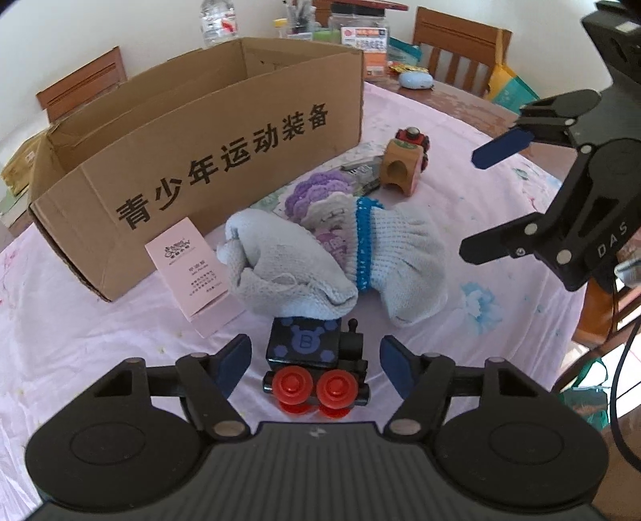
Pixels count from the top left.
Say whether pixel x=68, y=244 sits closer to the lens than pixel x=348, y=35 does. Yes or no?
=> Yes.
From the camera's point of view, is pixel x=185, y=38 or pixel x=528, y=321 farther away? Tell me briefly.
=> Probably pixel x=185, y=38.
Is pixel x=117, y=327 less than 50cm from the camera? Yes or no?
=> Yes.
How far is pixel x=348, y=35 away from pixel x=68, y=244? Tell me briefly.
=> roughly 46cm
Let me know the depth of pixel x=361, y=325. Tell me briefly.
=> 18cm from the camera.
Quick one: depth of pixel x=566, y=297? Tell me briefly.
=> 17cm.
